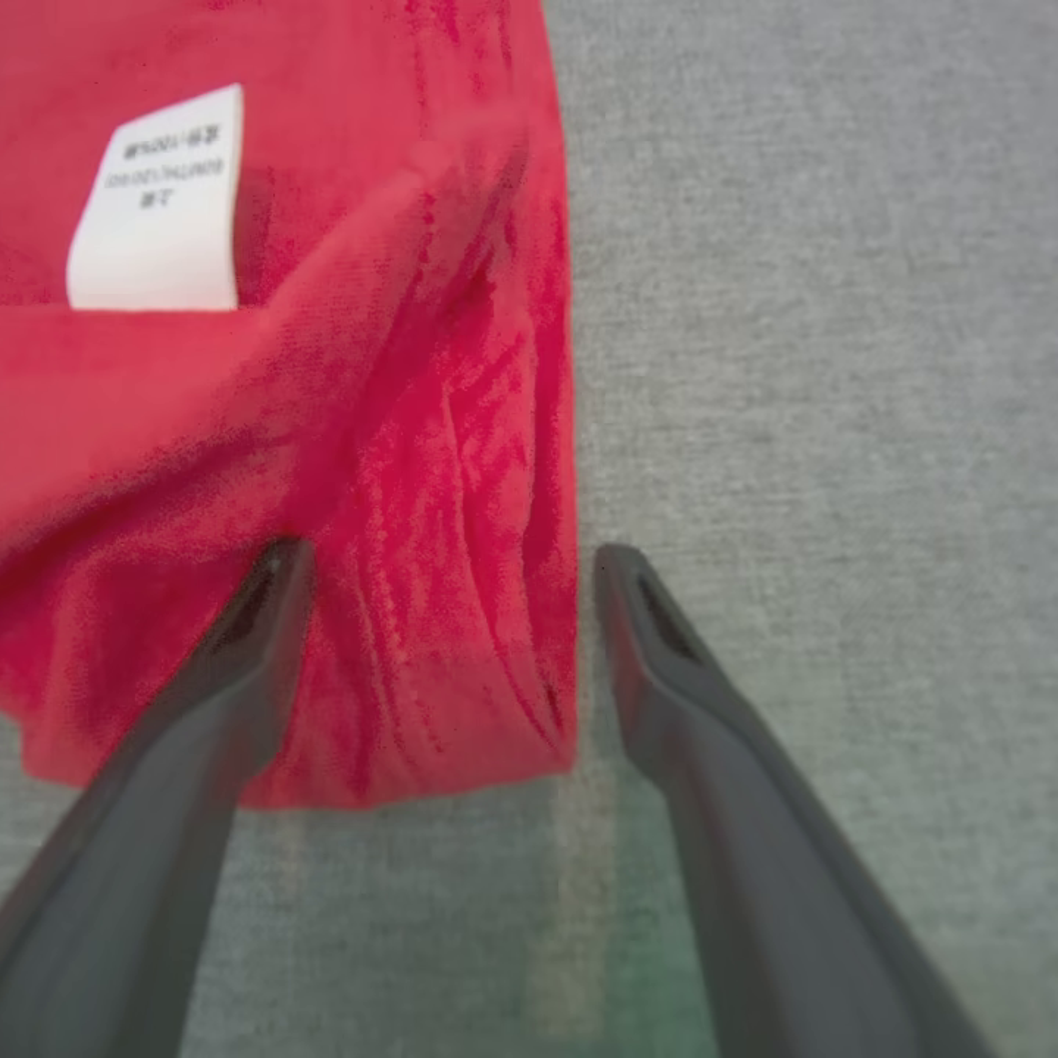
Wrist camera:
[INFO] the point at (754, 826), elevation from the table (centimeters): 3
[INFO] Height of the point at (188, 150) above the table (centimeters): 2
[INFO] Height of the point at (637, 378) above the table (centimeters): 0
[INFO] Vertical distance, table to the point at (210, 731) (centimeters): 3
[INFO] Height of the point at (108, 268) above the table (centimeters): 2
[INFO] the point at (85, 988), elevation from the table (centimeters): 4
